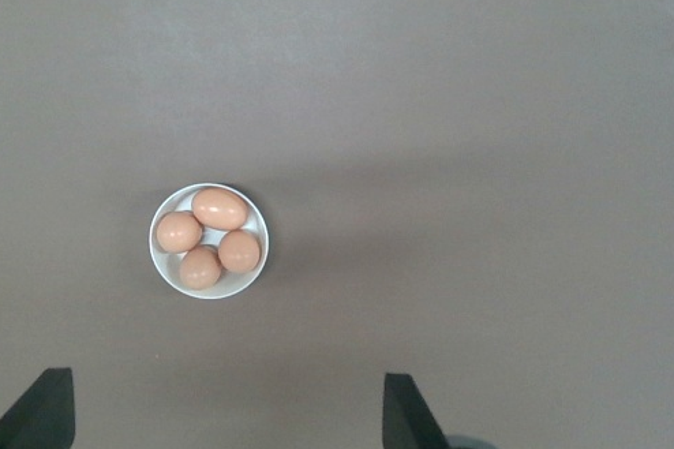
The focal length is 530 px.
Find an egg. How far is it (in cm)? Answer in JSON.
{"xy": [217, 206], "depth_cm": 52.3}
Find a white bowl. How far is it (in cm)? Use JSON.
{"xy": [232, 281], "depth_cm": 54.8}
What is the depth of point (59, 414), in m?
0.141
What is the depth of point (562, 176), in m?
0.557
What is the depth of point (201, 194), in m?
0.527
